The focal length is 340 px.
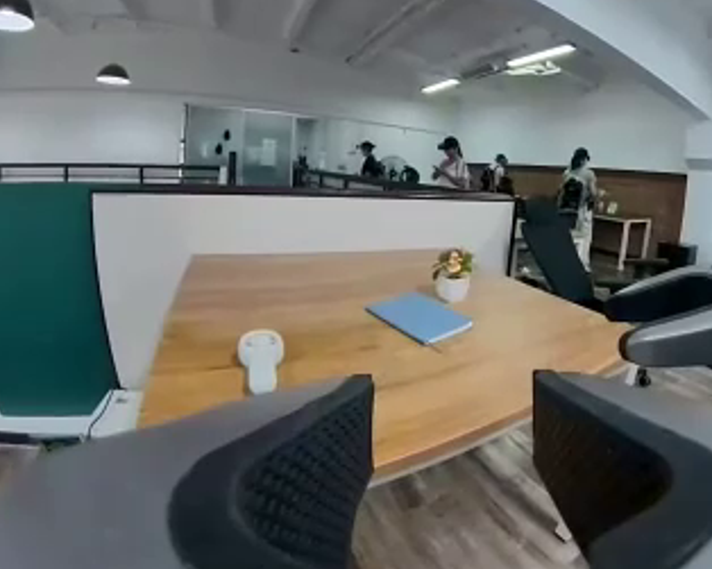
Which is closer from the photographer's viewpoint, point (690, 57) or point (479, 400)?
point (479, 400)

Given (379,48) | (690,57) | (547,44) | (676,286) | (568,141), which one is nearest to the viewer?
(676,286)

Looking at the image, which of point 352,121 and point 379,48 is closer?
point 379,48

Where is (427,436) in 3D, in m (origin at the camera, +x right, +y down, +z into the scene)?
(0.086, 0.205, 0.448)

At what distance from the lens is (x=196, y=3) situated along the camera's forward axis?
13.917 feet

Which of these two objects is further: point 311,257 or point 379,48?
point 379,48

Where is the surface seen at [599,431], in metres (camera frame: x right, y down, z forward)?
(0.049, 0.035, 0.061)

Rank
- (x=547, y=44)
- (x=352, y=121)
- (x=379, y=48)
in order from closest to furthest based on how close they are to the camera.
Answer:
(x=547, y=44) < (x=379, y=48) < (x=352, y=121)

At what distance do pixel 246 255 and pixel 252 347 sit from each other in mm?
758

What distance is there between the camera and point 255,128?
5998 millimetres

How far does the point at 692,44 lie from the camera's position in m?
1.920

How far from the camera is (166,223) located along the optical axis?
1.160m

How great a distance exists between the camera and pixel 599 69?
3.670 m

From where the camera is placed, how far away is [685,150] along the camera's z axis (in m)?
2.825

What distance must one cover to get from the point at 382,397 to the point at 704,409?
509mm

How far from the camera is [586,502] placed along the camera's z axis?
2.59 inches

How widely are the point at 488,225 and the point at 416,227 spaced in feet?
1.393

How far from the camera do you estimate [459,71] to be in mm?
5328

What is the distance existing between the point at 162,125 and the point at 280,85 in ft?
7.327

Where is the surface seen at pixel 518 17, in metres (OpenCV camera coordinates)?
(2.083, -3.671, 3.393)

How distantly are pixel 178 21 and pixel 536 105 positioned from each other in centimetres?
666.7

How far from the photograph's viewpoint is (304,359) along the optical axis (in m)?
0.638

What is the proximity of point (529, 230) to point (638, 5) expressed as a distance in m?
2.422
